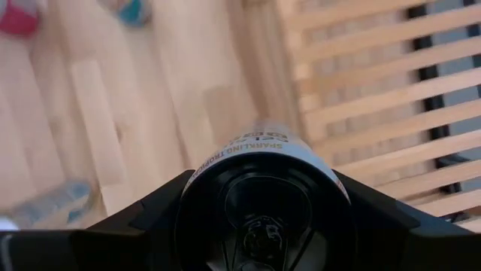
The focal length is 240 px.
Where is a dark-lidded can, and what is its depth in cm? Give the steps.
Position in the image: (264, 219)
Endpoints: (182, 195), (348, 195)
Size in pixels = 348 - 182 = 166 px
Physical size ≈ 5.2 cm
Distance = focal length · physical size / size in pixels = 240 · 5.2 / 166 = 7.5 cm
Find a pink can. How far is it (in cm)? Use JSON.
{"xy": [19, 11], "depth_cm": 31.4}
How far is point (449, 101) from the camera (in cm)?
22.2
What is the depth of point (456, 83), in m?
0.217
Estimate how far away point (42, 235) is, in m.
0.035
